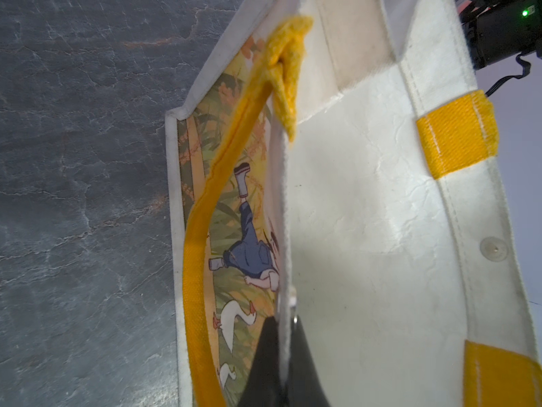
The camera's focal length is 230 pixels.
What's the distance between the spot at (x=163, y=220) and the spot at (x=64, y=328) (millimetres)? about 116 mm
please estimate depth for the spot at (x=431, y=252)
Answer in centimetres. about 18.6 cm
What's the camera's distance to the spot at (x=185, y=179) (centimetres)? about 24.1 cm
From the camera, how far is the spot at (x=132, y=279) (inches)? about 9.0 in
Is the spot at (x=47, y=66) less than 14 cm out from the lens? no
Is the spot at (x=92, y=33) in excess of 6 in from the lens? yes
